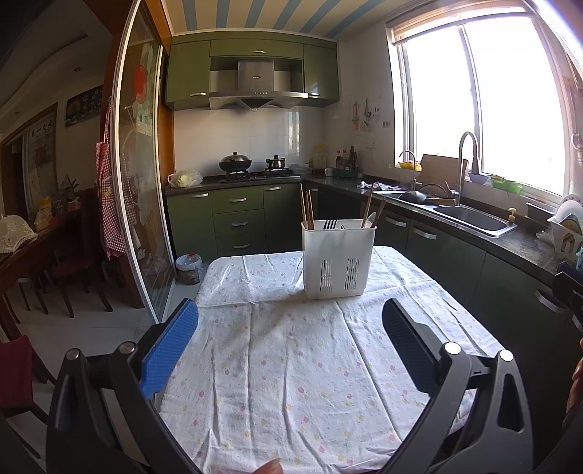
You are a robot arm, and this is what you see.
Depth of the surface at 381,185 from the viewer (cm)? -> 140.3 cm
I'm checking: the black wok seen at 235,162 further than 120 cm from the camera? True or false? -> true
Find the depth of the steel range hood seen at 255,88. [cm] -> 182.8 cm
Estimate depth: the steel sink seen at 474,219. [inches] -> 35.1 in
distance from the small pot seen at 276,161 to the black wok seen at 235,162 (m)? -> 0.421 m
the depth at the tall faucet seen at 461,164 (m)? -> 0.915 m
